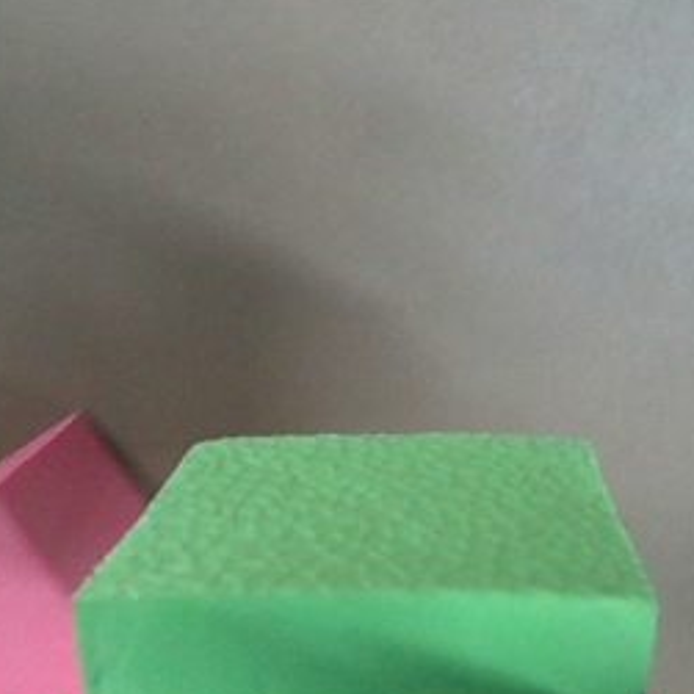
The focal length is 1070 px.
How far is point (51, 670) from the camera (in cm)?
22.7
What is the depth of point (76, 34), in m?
0.26
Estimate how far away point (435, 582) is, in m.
0.11
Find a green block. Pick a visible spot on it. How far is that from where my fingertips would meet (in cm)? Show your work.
Where the fingertips would meet: pixel (383, 640), depth ≈ 16.4 cm
Green block: pixel (366, 648), depth ≈ 11.1 cm
Forward = object depth − fingertip depth = 11.1 − 16.4 = -5.3 cm
Right of the fingertips ≈ 0.2 cm
Down from the fingertips ≈ -1.8 cm
Total distance = √(forward² + right² + down²) = √((-5.3)² + 0.2² + (-1.8)²) = 5.6 cm
